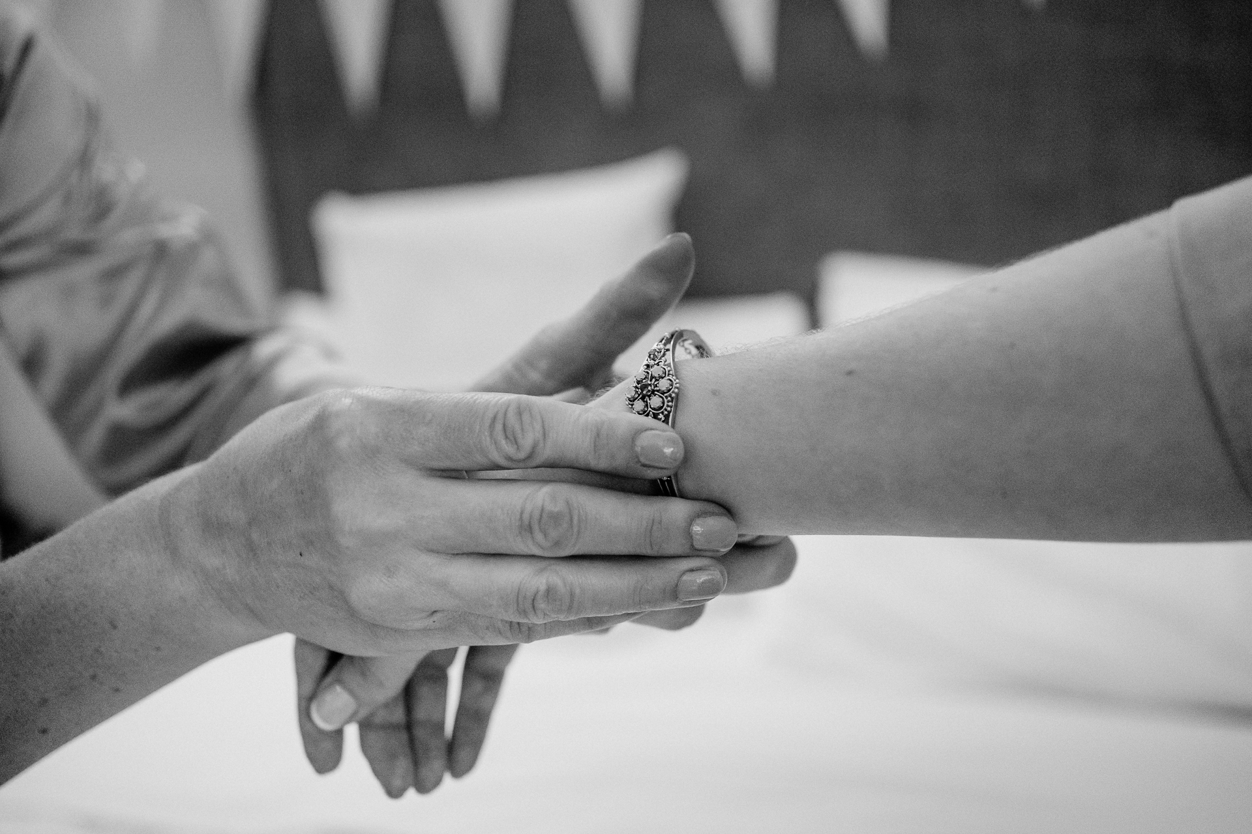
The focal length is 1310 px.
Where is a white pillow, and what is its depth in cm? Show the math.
Pixel: (481, 262)
Edge pixels: (327, 318), (680, 194)
Span in pixels = sqrt((680 - 327)^2 + (318 - 194)^2) = 374 px
Actual span: about 50.0 cm
Depth = focal length * actual span / span in pixels = 1310 * 50.0 / 374 = 175.1 cm
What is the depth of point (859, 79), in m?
1.678
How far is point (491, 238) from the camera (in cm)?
174.4
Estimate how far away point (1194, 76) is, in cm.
151.4
